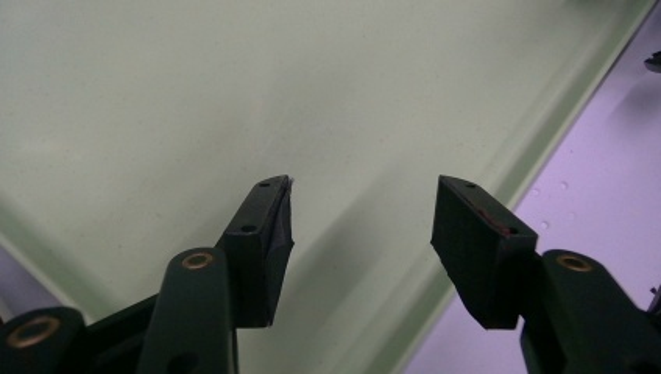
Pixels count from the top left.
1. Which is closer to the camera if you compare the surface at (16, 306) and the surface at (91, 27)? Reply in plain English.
The surface at (16, 306), I think.
